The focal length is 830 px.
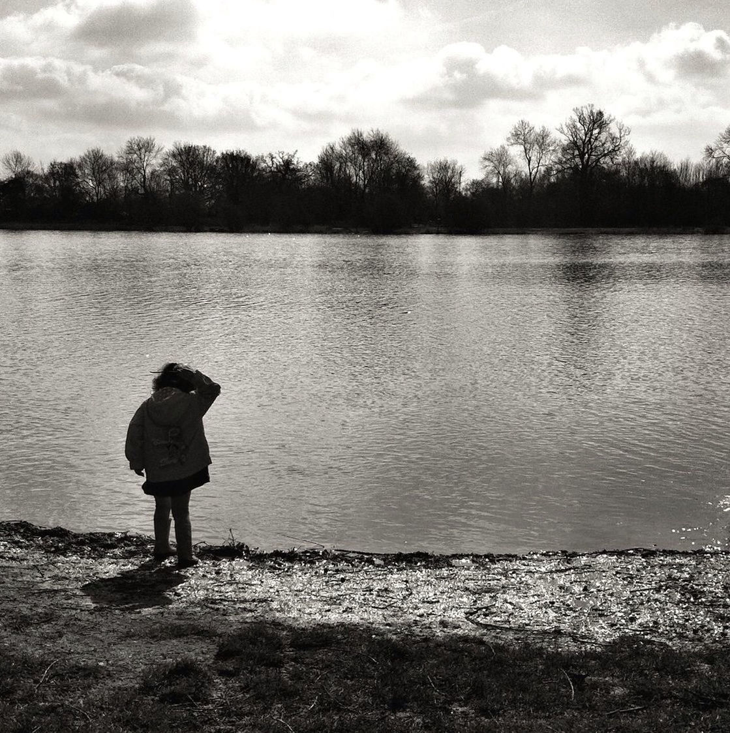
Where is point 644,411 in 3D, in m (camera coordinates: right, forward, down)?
(3.93, 11.62, 0.64)

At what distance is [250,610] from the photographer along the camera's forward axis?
524cm

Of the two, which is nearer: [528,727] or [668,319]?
[528,727]

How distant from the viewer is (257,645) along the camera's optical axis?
447 centimetres

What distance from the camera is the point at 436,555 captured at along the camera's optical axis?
21.7 feet

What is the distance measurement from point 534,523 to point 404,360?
27.4 feet

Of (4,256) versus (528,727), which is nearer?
(528,727)

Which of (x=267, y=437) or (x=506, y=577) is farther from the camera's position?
(x=267, y=437)

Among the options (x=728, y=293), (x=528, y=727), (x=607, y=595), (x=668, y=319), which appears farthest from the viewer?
(x=728, y=293)

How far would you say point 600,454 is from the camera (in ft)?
31.8

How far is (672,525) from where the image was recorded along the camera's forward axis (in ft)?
24.6

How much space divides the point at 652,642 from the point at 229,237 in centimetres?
7685

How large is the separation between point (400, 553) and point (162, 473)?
77.9 inches

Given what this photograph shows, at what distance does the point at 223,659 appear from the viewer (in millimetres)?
4316

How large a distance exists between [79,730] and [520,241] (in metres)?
66.9

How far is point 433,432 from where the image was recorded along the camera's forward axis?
10.6 metres

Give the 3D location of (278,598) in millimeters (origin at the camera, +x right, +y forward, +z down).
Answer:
(-578, 5504, 1548)

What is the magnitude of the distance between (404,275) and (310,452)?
1036 inches

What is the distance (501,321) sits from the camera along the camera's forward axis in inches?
844

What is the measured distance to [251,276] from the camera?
117 feet

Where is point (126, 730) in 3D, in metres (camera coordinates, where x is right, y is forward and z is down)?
(-1.03, 3.57, 1.57)

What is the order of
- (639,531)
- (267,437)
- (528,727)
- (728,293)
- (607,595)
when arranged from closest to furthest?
(528,727) → (607,595) → (639,531) → (267,437) → (728,293)

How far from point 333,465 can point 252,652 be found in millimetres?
5001
